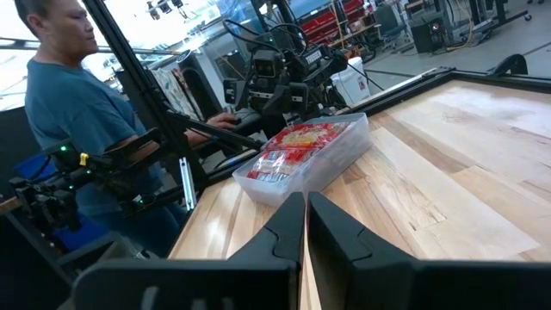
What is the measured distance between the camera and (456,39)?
11.375 feet

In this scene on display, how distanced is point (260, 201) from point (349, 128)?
0.734 feet

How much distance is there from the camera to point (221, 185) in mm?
781

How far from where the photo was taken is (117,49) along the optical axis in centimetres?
65.5

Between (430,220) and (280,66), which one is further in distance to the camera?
(280,66)

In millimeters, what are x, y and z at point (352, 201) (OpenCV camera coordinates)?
(115, 69, 423)

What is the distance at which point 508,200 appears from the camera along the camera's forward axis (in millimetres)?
291

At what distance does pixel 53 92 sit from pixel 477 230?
3.173 ft

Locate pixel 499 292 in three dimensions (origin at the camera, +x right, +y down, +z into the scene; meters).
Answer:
(0.027, 0.017, 0.034)

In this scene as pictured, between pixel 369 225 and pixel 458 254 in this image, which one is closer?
pixel 458 254

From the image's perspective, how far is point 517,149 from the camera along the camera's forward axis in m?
0.36

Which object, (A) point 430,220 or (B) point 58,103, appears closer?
(A) point 430,220

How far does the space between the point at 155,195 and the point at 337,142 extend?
61.3 centimetres

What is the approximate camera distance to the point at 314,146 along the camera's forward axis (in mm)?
538

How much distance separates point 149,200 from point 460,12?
4185mm

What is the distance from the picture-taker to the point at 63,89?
0.75 meters

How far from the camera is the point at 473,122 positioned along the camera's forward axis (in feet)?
1.57

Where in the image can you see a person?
(60,77)

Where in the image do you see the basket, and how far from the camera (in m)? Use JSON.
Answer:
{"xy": [327, 158], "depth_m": 0.510}
